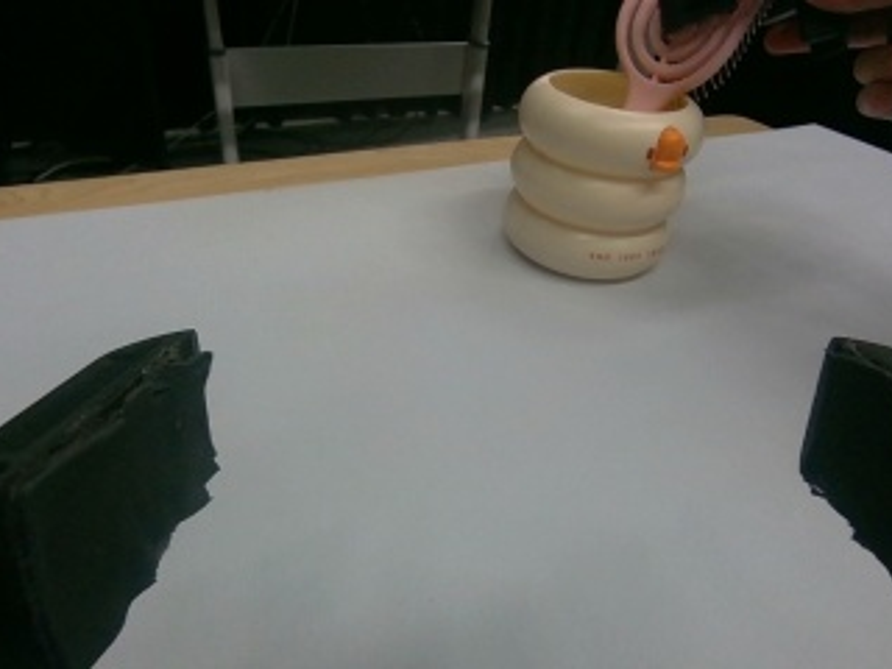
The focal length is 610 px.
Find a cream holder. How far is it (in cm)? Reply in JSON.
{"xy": [603, 154], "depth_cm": 31.0}
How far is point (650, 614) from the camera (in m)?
0.20
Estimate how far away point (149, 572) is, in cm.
7.4
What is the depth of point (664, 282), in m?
0.37
